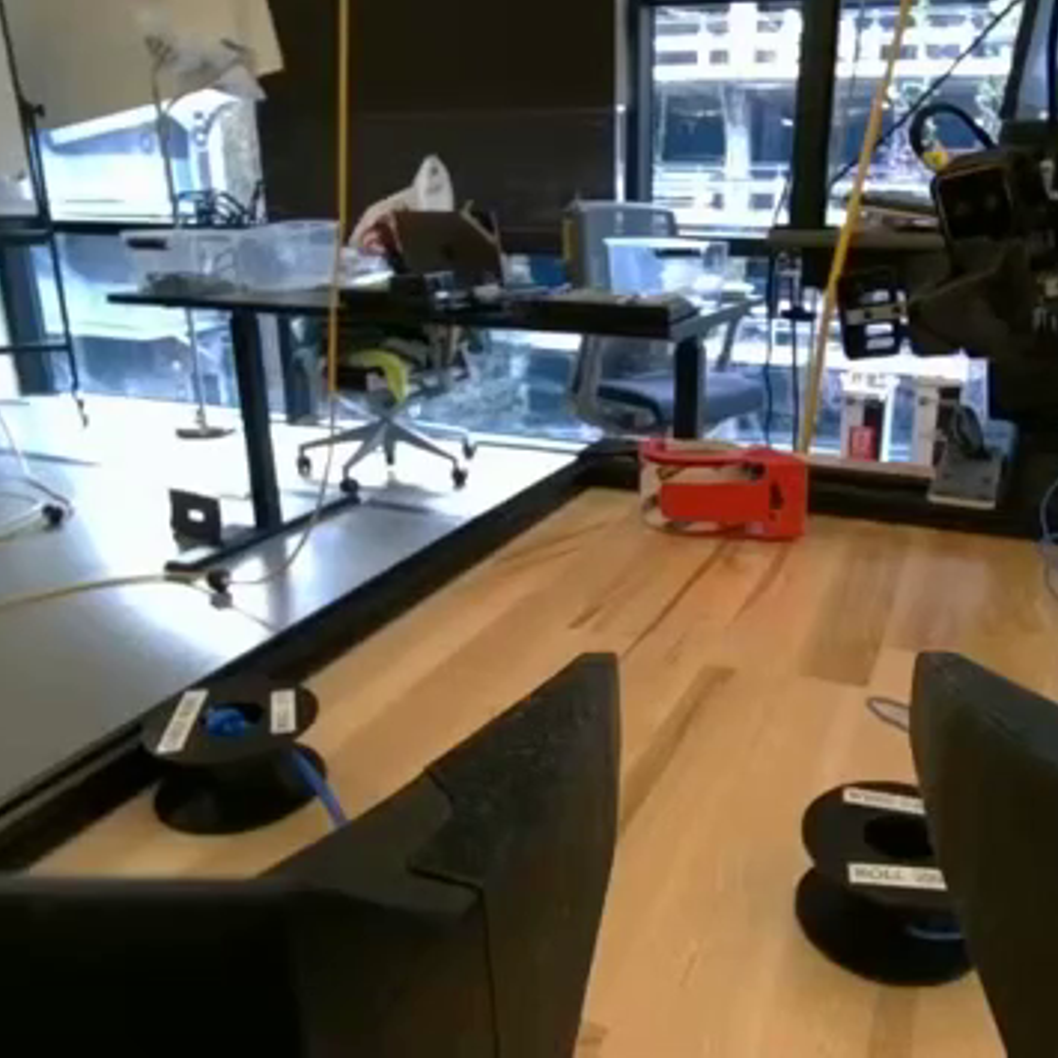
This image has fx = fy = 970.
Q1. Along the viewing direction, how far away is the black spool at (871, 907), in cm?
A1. Approximately 32.0 cm.

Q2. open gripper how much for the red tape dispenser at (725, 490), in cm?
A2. About 6.5 cm.

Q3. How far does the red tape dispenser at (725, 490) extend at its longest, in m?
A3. It measures roughly 0.121 m.

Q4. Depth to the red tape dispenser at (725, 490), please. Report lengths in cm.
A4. 69.8 cm from the camera.

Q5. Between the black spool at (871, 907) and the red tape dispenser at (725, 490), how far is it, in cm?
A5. Around 40.9 cm.

